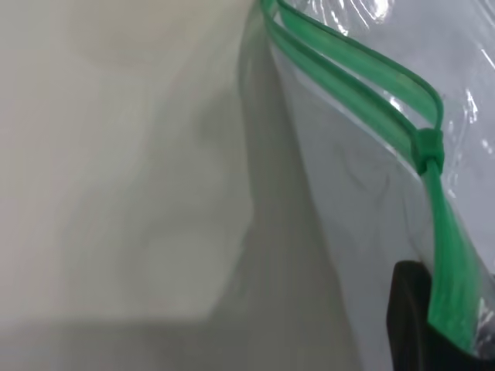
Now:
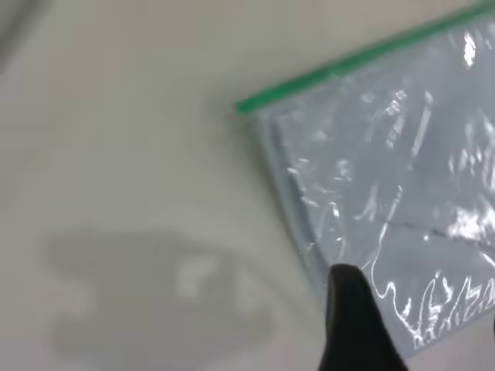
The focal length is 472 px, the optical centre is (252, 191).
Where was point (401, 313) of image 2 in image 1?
out of view
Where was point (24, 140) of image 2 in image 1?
out of view
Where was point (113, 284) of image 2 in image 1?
out of view
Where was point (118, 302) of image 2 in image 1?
out of view
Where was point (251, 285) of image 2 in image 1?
out of view
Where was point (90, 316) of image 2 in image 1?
out of view
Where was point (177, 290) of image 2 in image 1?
out of view
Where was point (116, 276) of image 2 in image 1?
out of view
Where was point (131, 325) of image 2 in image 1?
out of view
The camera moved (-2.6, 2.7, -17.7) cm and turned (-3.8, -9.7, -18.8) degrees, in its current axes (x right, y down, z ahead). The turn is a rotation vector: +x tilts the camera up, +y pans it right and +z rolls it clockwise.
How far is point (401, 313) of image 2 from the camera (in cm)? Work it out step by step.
In image 1: out of view, so can't triangulate
Depth ≈ 37.2 cm
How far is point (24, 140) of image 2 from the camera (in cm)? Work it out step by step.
In image 1: out of view, so can't triangulate
Depth ≈ 29.8 cm
